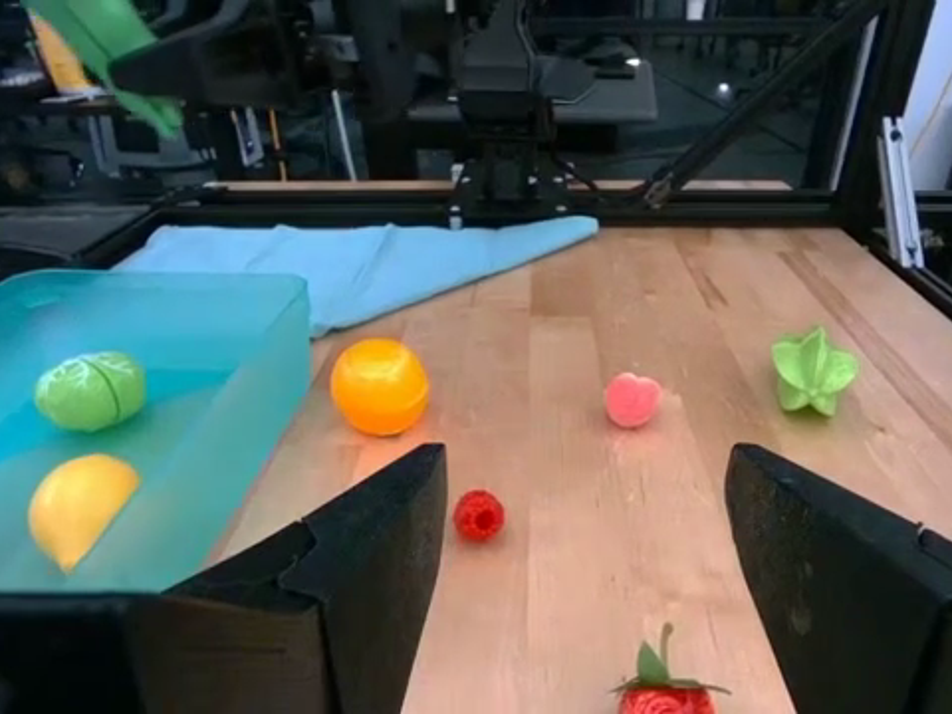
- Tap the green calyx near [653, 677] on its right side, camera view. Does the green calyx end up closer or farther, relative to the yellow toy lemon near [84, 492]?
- closer
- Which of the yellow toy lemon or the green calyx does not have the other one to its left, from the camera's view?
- the yellow toy lemon
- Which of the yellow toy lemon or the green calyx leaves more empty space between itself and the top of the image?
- the green calyx
